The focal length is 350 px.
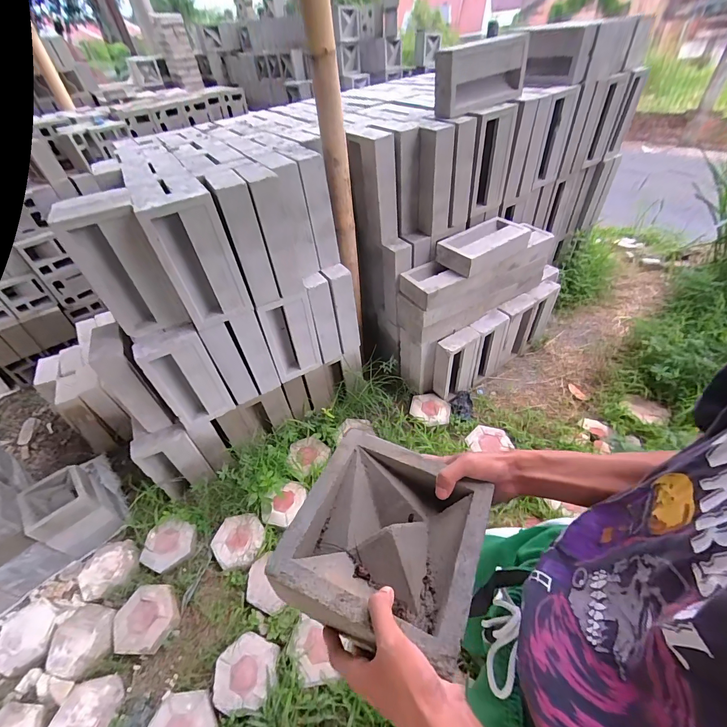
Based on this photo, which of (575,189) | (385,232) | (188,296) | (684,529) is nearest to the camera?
(684,529)

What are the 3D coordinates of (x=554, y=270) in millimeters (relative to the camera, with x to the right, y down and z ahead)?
(1084, -527, 1975)

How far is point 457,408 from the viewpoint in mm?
1773

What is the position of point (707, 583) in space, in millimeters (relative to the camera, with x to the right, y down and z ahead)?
(190, 122, 192)

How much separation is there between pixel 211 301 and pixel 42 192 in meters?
1.365

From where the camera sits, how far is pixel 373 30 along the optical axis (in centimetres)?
184.2

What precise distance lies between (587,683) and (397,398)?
1531 mm

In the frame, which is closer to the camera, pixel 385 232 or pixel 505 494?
pixel 505 494

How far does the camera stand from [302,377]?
1548mm

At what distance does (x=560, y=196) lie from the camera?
203.4 cm

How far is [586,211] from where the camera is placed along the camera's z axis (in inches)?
89.78

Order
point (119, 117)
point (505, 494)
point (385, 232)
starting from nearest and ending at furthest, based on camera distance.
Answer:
1. point (505, 494)
2. point (385, 232)
3. point (119, 117)

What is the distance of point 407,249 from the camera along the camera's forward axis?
4.882 ft

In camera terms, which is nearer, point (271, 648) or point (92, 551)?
point (271, 648)

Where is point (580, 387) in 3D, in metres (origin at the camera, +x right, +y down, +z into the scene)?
(1.153, 0.125, 1.846)

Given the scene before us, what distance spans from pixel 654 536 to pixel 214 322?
119.7cm

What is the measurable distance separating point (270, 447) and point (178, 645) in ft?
2.355

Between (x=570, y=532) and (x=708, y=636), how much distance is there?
0.231 meters

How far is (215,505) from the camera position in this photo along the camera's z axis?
4.767 ft

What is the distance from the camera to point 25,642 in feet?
3.867

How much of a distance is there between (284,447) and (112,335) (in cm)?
78.1

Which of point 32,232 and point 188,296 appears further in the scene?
point 32,232

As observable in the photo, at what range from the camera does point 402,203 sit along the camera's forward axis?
144.3 centimetres
